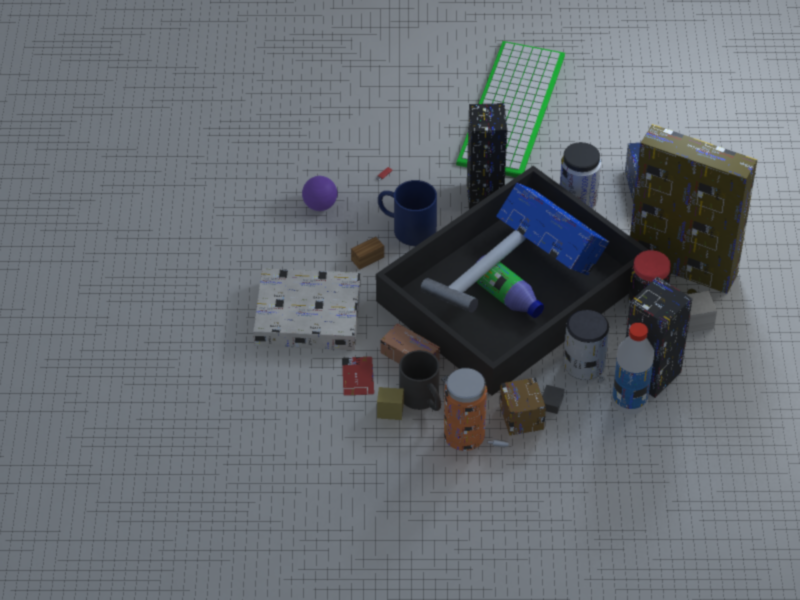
<question>How wide is the mug at column 412, row 211, so I know how far to open the claw?</question>
<answer>0.3 ft</answer>
<question>How wide is the box at column 307, row 309, so I know how far to open the claw?
[A] 1.8 ft
[B] 3.1 ft
[C] 0.6 ft
[D] 1.0 ft</question>
<answer>[C] 0.6 ft</answer>
<question>From where this photo was taken, how far away is the mug at column 412, row 211?
[A] 12.9 ft
[B] 26.8 ft</question>
<answer>[A] 12.9 ft</answer>
<question>Please tell me the depth of the box at column 307, row 309 as seen from the camera.
[A] 12.6 ft
[B] 22.2 ft</question>
<answer>[A] 12.6 ft</answer>
